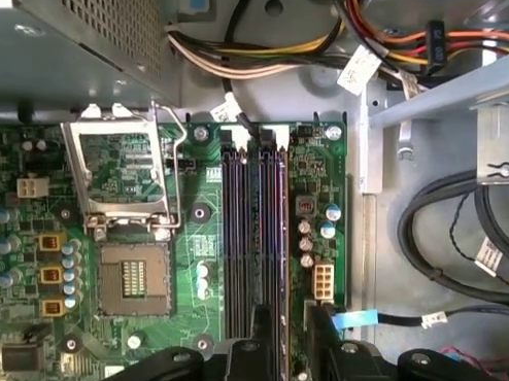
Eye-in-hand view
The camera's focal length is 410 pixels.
dist the ram located at (283, 240) to the CPU socket located at (133, 275): 8.7 centimetres
breadth of the CPU socket: 3.9 centimetres
depth at the CPU socket: 22.8 centimetres
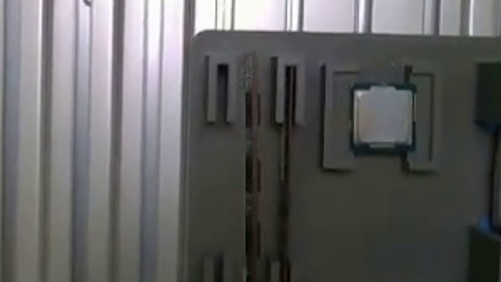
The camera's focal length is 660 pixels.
dist the square silver processor chip located at (384, 117) to the flat grey plastic tray located at (338, 242): 7.4 centimetres
breadth of the square silver processor chip: 3.3 centimetres
depth at the square silver processor chip: 35.3 centimetres
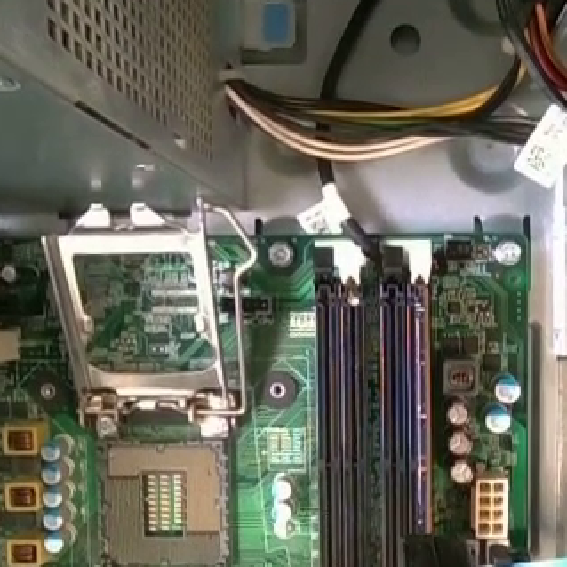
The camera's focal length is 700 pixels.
breadth of the empty processor socket: 3.9 centimetres
depth at the empty processor socket: 22.8 centimetres
